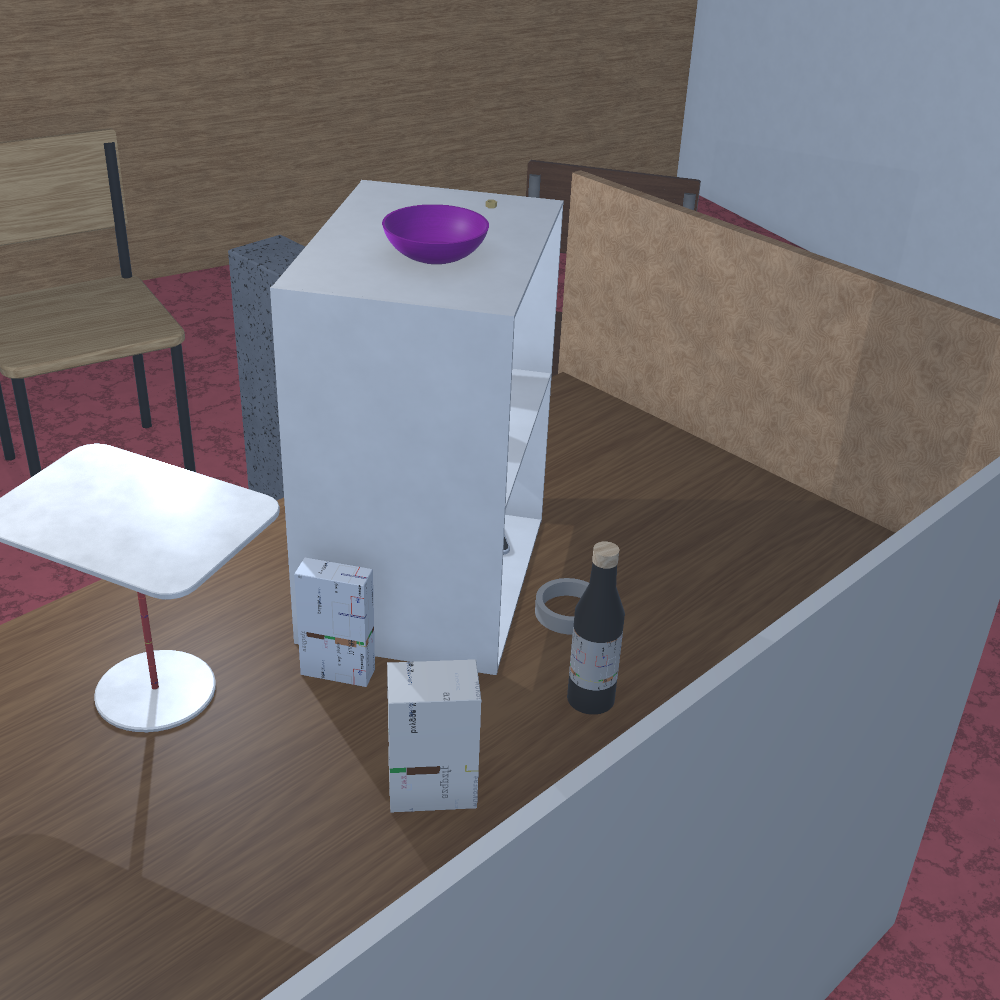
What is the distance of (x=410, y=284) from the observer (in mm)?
1398

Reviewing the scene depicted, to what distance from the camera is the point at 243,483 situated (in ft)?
11.094

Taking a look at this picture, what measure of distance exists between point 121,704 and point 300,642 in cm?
22.6

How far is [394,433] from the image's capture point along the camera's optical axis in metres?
1.447

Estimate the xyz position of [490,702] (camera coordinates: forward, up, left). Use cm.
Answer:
(157.4, -25.3, 1.2)

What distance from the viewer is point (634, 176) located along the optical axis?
3.024 metres

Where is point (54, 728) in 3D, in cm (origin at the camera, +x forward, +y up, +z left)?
(150.7, -27.3, 53.2)

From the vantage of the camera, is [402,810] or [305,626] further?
[305,626]

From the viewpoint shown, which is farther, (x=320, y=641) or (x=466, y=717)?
(x=320, y=641)

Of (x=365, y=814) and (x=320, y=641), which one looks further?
(x=320, y=641)

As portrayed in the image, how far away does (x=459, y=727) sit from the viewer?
1.355 m

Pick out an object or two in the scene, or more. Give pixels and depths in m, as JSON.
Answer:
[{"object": "bottle", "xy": [597, 636], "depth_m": 1.494}]

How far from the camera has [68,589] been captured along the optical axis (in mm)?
2974

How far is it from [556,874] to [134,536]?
0.586 metres

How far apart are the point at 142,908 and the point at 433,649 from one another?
1.581 ft

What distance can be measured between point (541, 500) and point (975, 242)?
2922 mm

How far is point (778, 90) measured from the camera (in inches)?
189.93

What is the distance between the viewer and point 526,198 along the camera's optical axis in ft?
5.369
